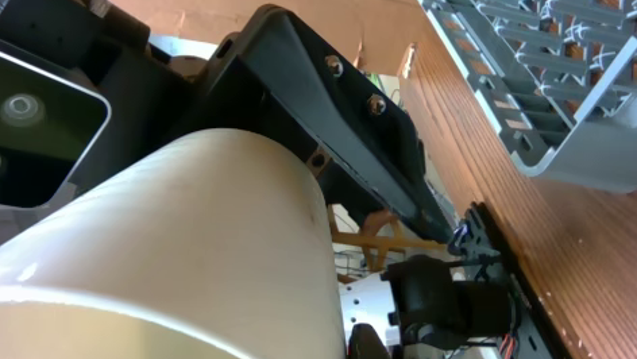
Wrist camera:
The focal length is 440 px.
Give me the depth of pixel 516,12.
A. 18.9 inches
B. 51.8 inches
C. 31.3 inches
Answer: A
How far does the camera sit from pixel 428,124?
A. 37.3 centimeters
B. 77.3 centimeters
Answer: B
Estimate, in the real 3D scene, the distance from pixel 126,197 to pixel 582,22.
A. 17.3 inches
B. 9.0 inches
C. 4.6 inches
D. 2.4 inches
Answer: A
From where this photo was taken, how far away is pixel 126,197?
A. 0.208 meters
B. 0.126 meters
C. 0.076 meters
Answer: C
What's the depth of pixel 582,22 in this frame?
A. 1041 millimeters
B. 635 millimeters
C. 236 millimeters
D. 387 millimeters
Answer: D
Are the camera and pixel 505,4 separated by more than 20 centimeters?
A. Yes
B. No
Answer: A
